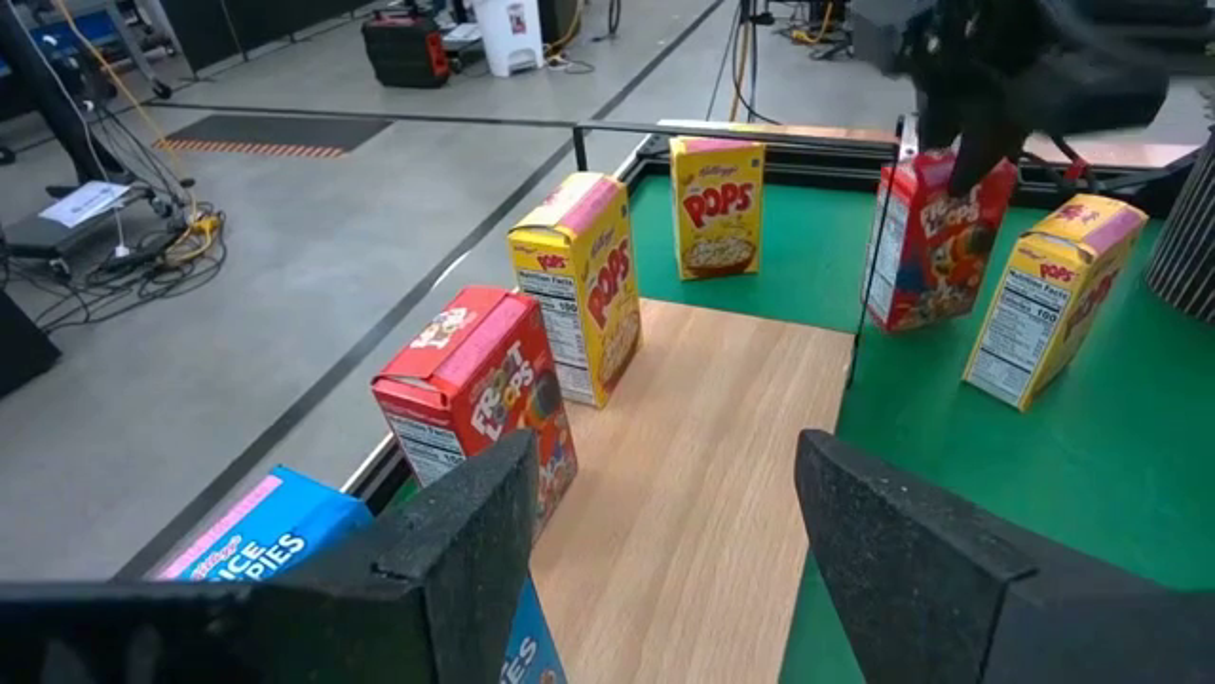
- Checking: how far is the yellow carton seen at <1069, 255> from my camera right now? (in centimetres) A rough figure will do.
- Maybe 34 centimetres.
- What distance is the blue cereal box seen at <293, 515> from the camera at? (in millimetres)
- Depth: 198 millimetres.
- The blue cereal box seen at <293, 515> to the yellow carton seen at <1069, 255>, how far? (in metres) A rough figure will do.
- 0.40 metres
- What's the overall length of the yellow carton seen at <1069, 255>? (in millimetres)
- 137 millimetres end to end.
